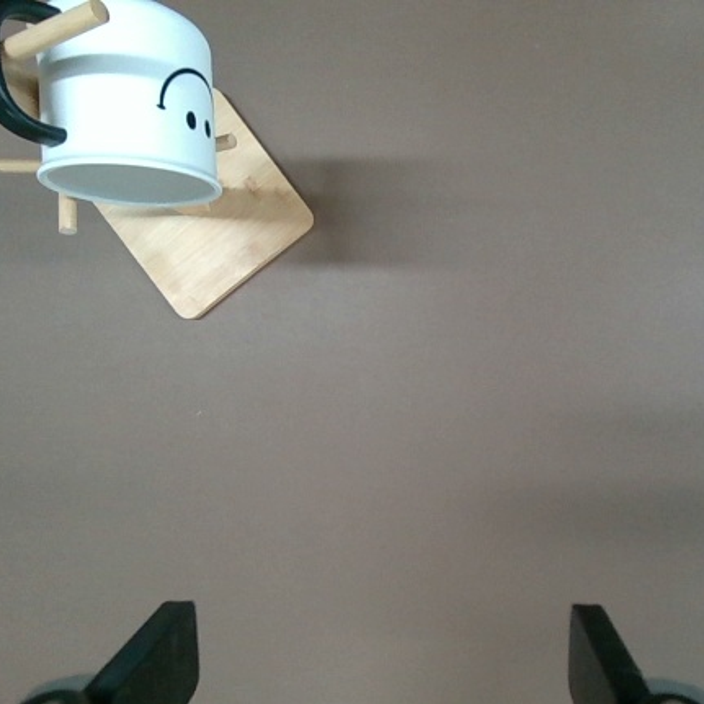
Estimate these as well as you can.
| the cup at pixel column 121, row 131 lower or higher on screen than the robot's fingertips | higher |
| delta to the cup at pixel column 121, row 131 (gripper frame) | left 5.6 inches, then up 7.2 inches, then forward 6.6 inches |
